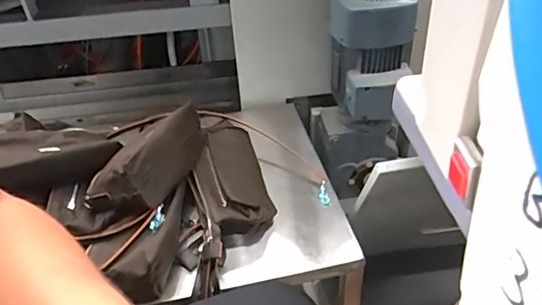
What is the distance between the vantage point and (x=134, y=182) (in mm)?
740

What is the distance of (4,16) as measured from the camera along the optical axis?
0.989 metres

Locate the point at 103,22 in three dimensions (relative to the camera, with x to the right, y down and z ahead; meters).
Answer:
(-0.345, -0.267, 1.029)

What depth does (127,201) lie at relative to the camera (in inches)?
30.03

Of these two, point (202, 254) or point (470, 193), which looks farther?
point (202, 254)

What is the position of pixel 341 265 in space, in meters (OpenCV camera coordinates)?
(0.111, 0.178, 0.766)

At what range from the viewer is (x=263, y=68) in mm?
1109

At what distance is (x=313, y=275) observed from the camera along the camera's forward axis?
2.513 ft

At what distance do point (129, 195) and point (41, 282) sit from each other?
460 mm

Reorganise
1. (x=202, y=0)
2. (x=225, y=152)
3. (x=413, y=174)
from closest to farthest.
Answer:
(x=413, y=174) < (x=225, y=152) < (x=202, y=0)

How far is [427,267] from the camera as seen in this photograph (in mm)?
1267

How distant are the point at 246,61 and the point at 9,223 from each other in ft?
2.594

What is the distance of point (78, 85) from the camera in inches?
61.68

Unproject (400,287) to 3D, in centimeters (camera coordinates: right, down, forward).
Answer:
(33.1, 34.6, 124.6)

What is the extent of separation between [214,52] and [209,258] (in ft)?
3.313

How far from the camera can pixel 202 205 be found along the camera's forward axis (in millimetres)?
813

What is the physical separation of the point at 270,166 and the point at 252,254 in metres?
0.204

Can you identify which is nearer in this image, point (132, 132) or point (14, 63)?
point (132, 132)

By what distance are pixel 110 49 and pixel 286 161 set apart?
3.189ft

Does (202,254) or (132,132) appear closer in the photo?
(202,254)

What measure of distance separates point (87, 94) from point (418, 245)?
109.8 centimetres

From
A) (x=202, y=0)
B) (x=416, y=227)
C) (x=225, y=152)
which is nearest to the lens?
(x=225, y=152)

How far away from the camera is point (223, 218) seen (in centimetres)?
76.5
